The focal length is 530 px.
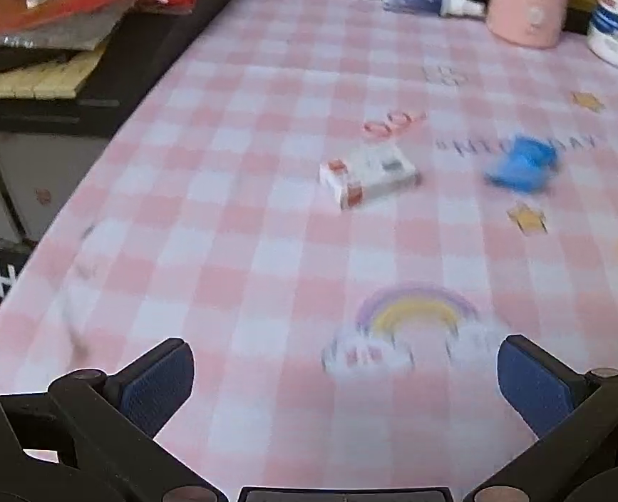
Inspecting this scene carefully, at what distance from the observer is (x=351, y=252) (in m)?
0.291

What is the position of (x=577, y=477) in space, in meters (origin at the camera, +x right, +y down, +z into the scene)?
(0.037, 0.033, 0.064)

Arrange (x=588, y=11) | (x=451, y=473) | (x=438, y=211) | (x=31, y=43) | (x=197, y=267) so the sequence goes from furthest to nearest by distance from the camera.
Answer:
(x=588, y=11), (x=31, y=43), (x=438, y=211), (x=197, y=267), (x=451, y=473)

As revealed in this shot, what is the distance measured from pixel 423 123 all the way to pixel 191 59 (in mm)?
214

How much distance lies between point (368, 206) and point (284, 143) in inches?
3.21

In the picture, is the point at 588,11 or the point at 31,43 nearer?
the point at 31,43

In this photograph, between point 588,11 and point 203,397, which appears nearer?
point 203,397

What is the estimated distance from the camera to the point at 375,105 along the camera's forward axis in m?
0.398

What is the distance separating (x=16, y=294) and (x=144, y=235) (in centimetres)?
8.2

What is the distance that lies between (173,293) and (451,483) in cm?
16.3

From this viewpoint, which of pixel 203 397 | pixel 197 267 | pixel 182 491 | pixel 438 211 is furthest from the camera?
pixel 438 211

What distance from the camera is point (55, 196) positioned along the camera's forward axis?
1013 mm

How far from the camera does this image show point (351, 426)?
0.220 m

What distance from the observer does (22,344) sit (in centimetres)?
24.2

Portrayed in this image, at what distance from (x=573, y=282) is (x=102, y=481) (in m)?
0.277

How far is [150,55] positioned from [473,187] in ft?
0.940

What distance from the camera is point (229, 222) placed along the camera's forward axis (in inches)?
12.05

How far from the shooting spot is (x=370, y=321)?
0.259 metres

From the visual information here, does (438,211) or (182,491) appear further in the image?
(438,211)

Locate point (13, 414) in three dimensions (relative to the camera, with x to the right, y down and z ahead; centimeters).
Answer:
(-5.4, 3.0, 8.3)

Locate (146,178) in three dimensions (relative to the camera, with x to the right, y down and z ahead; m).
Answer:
(-0.106, -0.046, 0.332)

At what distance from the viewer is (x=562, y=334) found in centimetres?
25.2

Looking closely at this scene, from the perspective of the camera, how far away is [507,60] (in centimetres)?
46.7
